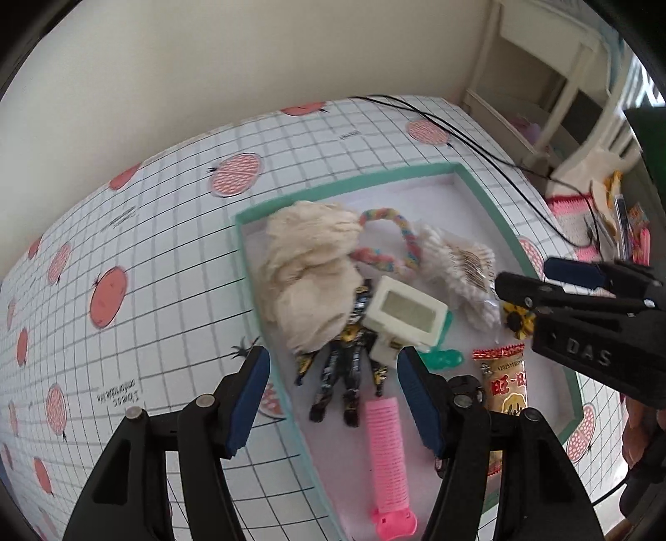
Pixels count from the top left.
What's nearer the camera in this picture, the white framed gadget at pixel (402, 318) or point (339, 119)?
white framed gadget at pixel (402, 318)
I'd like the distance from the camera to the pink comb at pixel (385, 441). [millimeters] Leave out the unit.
128
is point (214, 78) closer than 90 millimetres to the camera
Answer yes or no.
No.
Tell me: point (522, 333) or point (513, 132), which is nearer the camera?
point (522, 333)
